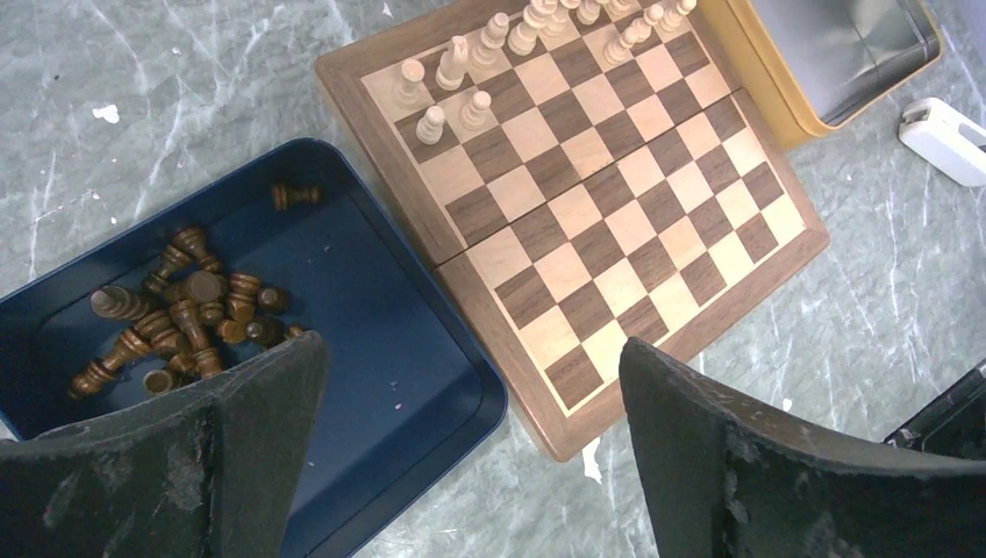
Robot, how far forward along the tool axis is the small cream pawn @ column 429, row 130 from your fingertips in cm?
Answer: 18.0 cm
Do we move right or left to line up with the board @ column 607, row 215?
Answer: Right
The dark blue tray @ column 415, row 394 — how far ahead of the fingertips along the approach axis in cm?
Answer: 6.0 cm
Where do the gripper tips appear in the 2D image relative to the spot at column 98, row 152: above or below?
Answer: Below
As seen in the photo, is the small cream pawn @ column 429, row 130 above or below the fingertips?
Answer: Above
